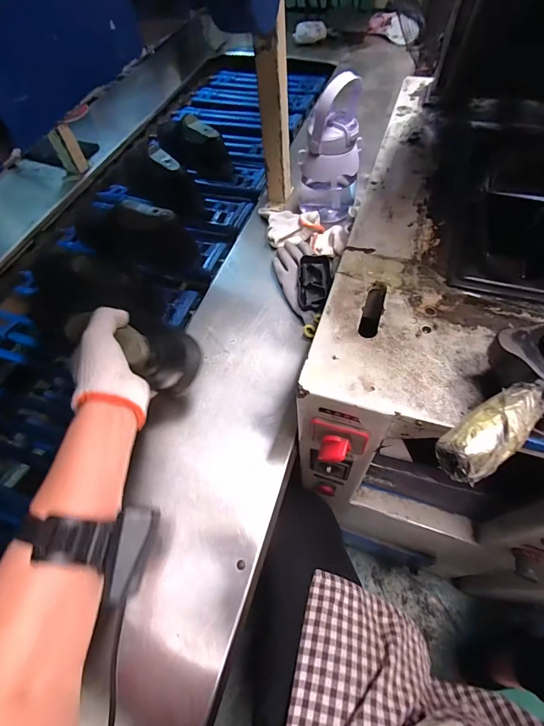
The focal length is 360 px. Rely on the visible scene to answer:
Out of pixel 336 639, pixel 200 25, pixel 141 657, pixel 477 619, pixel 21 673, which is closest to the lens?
pixel 21 673

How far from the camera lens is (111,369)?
34.7 cm

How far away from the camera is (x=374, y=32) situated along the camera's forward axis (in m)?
1.240

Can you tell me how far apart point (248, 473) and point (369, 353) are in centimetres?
22.6

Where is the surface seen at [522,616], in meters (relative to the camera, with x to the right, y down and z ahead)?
(0.677, 0.686, 0.960)

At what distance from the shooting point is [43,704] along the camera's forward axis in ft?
0.764

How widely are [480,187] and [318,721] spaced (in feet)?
2.206

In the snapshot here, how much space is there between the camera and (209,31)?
132.8 centimetres

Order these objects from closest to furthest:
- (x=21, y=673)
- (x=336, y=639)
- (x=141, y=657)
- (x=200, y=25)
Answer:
(x=21, y=673) → (x=141, y=657) → (x=336, y=639) → (x=200, y=25)

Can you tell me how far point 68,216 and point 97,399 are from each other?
73.8 cm

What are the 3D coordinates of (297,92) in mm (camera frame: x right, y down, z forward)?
(82, -872, 1144)

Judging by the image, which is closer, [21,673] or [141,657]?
[21,673]

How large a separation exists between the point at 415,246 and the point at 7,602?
20.36 inches

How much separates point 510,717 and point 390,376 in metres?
0.524

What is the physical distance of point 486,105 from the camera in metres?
0.619

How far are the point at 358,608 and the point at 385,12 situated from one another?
5.711 ft

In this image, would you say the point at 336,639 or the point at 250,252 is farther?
the point at 250,252

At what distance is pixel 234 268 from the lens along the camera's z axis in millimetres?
657

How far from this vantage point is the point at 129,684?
35.7 cm

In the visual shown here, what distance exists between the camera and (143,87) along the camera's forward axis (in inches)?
52.58

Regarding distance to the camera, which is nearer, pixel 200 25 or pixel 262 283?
pixel 262 283

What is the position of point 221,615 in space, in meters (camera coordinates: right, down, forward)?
(-0.055, 0.271, 0.382)

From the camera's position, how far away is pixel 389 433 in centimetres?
36.9
